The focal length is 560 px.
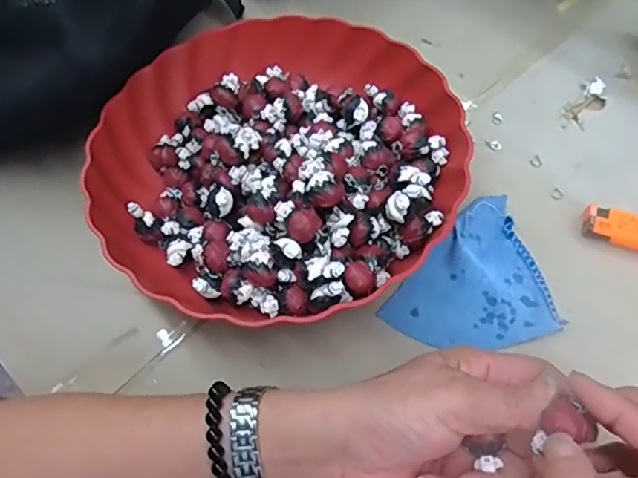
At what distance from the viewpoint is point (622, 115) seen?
43.2 cm

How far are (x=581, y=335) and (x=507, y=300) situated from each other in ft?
0.161

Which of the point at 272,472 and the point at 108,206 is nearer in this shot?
the point at 272,472

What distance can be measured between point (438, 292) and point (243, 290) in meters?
0.124

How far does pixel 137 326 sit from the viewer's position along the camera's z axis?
0.354 meters

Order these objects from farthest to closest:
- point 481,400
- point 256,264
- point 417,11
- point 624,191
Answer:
point 417,11
point 624,191
point 256,264
point 481,400

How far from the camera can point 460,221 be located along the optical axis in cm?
37.2

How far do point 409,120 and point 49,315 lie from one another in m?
0.278

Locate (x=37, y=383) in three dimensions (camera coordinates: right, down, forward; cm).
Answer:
(-17.4, 9.0, 34.4)

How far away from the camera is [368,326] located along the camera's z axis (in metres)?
0.353

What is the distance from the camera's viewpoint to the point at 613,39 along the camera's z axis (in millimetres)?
469

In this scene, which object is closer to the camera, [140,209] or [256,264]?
[256,264]

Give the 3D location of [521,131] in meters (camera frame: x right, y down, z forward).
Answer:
(0.152, -0.080, 0.424)

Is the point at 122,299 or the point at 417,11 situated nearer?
the point at 122,299

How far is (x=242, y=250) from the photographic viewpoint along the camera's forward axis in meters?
0.340

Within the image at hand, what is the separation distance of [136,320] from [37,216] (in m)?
0.118

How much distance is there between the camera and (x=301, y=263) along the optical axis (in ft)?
1.030

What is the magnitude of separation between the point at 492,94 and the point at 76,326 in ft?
1.142

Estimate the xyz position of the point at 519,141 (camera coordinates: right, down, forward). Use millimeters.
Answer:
(148, -71, 418)

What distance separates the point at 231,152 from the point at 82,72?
125 millimetres

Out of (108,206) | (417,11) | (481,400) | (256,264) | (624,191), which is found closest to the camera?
(481,400)

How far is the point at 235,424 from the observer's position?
273mm

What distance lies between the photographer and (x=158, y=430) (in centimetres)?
27.4
